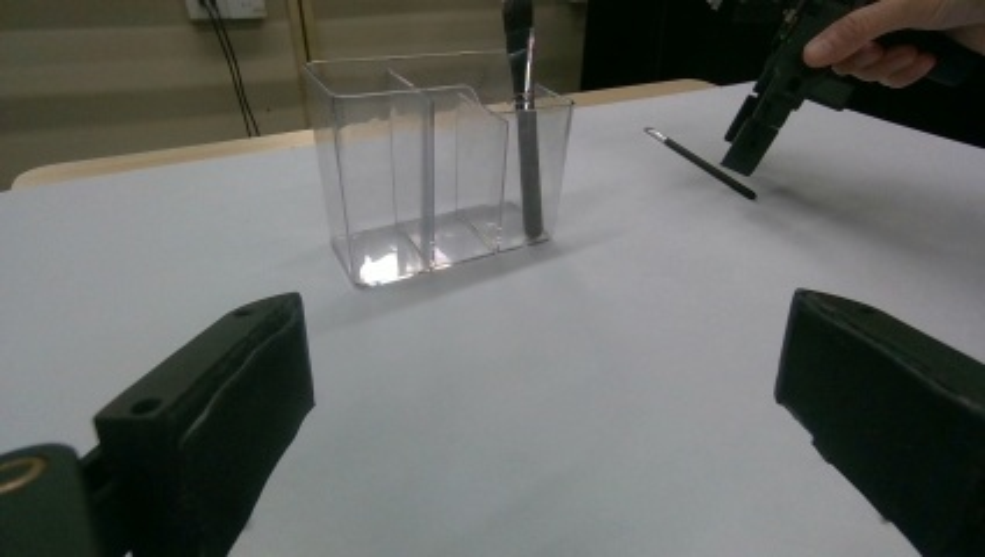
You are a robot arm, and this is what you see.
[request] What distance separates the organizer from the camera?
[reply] approx. 0.224 metres
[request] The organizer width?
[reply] approx. 0.130 metres
